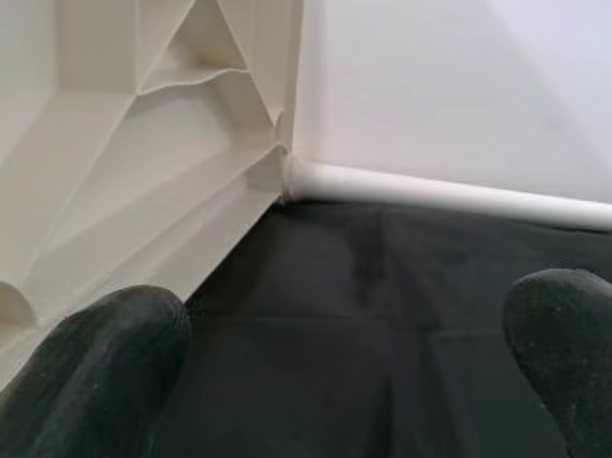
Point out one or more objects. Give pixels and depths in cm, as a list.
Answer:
- ribbed underside (51, 119): 21.1 cm

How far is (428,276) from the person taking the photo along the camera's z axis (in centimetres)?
38.5

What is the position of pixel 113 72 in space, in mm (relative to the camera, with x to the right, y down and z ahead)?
(-72, -58, 215)

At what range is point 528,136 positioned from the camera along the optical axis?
0.576 metres

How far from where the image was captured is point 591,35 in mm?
540

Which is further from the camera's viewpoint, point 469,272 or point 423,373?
point 469,272

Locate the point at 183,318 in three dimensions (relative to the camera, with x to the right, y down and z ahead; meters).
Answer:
(-0.021, 0.015, 0.099)

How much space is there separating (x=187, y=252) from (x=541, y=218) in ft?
1.072

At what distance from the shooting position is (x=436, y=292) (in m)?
0.359

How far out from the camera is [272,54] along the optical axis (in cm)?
43.6

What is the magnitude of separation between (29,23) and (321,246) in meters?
0.272

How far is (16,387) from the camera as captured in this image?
0.218ft

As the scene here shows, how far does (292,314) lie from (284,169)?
22.6 cm

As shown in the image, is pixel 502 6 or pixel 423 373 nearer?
pixel 423 373

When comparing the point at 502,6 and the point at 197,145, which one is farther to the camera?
the point at 502,6

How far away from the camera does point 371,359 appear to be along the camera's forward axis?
0.278 m

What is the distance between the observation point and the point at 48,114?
211mm

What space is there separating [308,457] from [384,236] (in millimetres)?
272
